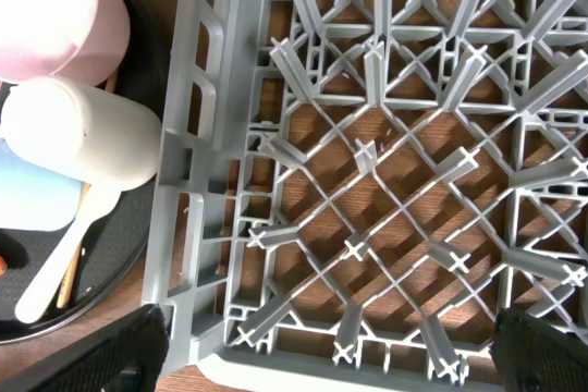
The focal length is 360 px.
Along the approach axis only, how far from the fingertips to the light blue cup at <28, 196> (m)? Tell me briefly.
Estimated 0.168 metres.

how should the end effector move to reach the matte white cup at <77, 135>, relative to itself
(Unit: m) Tell me briefly.
0.158 metres left, 0.015 metres up and 0.141 metres forward in the gripper frame.

distance from camera to the white plastic spoon at <56, 273> (m)? Tell me briefly.
0.300 metres.

Left or right: where is the light blue cup at <28, 196> relative to the jaws? Tell me briefly.
My answer: left.

Is the white plastic spoon at <56, 273> to the gripper's left or to its right? Tell me briefly.
Left, as far as I can tell.

